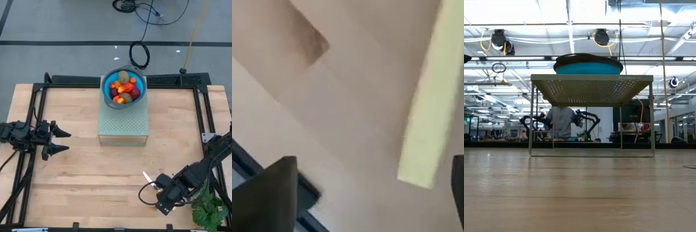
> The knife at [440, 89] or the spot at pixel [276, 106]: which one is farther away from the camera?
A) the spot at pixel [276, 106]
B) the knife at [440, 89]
A
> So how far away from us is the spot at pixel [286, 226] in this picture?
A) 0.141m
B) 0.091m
B
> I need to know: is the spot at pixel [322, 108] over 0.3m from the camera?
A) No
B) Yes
A
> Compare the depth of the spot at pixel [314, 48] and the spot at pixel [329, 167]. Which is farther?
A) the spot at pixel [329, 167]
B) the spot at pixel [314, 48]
A
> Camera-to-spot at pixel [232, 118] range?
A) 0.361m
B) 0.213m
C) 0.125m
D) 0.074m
B
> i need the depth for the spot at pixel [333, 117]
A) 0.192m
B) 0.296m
A
